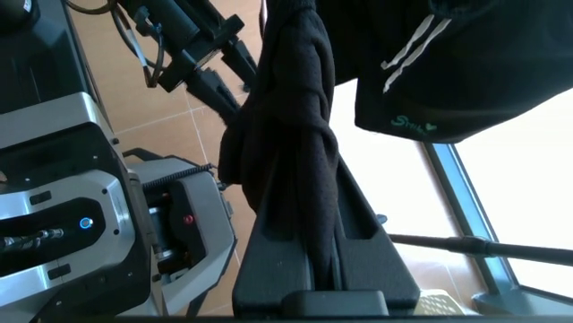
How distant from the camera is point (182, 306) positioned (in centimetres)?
87.2

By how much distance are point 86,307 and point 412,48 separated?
56.7 centimetres

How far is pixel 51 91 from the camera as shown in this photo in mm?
415

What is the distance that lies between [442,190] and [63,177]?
4.313ft

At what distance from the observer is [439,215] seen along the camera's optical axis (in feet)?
4.062

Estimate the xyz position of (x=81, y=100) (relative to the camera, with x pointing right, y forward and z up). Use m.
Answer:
(-0.294, 0.416, 0.093)

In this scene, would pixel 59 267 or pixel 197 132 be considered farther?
pixel 197 132

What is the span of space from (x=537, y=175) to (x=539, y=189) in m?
0.058

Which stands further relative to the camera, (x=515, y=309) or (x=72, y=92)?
(x=515, y=309)

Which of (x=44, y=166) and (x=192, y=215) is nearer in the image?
(x=44, y=166)

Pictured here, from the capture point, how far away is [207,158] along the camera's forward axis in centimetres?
120.4

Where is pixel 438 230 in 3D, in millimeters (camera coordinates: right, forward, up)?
(658, 1234, -279)

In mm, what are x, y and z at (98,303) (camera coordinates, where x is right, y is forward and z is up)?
(-249, 386, -186)

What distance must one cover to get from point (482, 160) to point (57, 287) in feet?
4.909

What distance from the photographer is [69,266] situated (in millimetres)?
383

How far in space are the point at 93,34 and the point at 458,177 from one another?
1699 mm

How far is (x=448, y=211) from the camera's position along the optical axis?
4.077 ft

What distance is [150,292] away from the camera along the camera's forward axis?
0.383 meters

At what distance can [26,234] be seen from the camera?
390 millimetres

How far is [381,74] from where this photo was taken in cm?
49.5

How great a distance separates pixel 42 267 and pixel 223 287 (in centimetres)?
83.9
